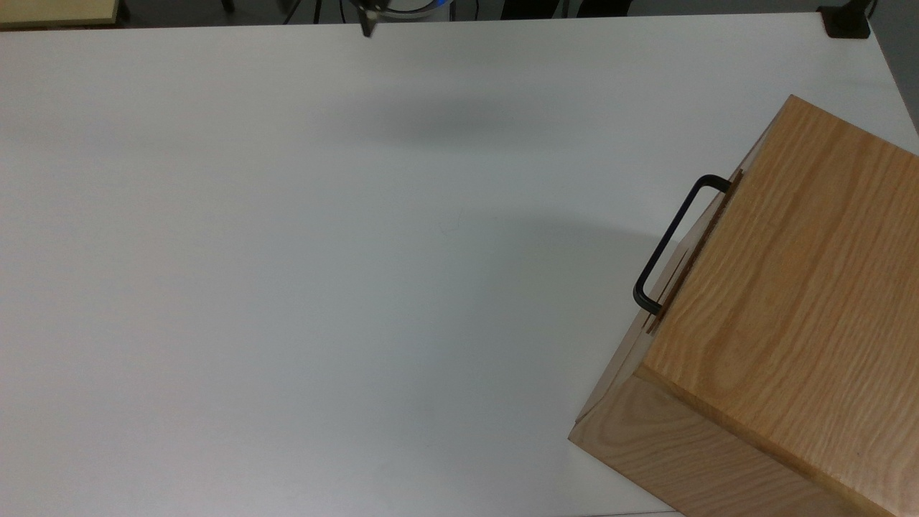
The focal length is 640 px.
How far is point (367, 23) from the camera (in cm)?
63.8
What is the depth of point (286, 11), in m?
0.664
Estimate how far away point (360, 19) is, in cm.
62.8
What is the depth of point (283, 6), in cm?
65.7
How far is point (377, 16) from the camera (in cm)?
63.8
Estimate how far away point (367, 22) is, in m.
0.638
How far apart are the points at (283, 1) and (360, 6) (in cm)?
9.8
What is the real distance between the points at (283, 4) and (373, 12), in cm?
10.0
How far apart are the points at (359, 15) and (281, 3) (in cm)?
9.1
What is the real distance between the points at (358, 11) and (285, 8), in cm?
9.3
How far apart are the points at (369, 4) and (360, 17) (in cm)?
2.0
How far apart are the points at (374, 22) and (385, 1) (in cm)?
3.7
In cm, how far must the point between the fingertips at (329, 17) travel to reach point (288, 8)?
4.4
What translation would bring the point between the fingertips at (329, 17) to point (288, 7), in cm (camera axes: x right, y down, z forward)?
-4.2, -1.1, 0.2
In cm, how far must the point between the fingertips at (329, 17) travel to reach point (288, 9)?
4.4
